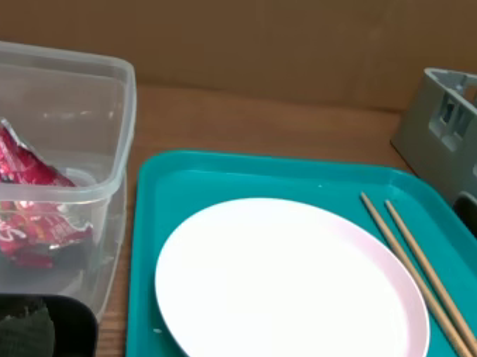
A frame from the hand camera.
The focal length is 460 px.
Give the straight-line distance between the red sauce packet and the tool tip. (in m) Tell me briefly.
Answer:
I estimate 0.171 m.
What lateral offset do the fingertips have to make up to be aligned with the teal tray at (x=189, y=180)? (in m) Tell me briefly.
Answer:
Looks like 0.077 m to the left.
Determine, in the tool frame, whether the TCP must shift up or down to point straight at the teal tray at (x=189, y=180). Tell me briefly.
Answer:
The gripper should go down.
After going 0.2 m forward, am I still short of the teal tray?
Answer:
yes
